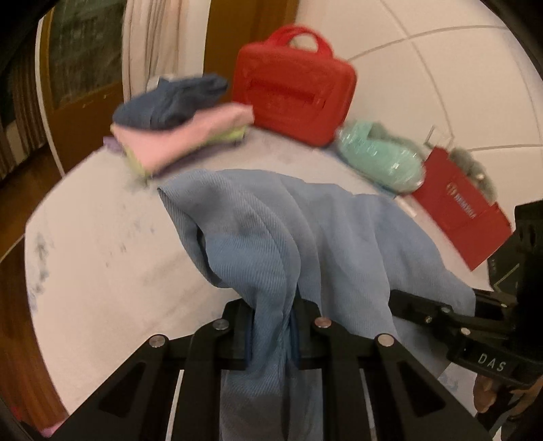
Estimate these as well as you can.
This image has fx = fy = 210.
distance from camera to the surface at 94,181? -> 30.7 cm.
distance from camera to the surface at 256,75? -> 42.1 cm.
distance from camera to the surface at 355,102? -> 65.1 cm.
